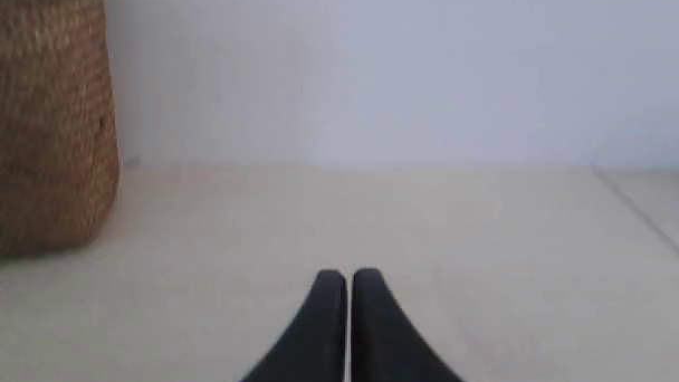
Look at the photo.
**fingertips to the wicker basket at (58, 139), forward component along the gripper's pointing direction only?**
Approximately 0.348 m

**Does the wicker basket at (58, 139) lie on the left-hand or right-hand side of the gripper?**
Left

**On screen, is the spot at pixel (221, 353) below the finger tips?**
Yes

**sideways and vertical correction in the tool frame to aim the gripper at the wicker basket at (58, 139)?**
Left 0.247 m, down 0.077 m

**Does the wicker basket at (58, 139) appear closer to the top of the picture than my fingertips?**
Yes

